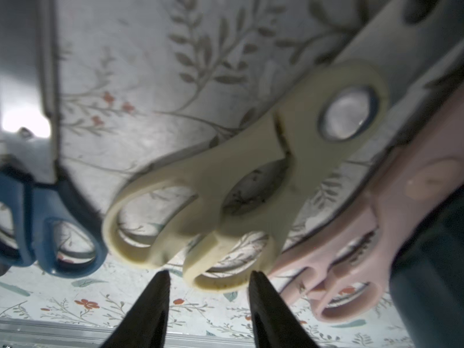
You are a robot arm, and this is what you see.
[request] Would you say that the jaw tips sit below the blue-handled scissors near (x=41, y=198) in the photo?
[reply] yes
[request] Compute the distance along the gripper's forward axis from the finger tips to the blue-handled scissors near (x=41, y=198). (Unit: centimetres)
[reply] about 0.6 cm
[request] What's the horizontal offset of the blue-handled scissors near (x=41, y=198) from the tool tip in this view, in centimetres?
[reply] left: 7.3 cm
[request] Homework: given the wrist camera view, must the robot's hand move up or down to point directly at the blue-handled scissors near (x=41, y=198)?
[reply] up
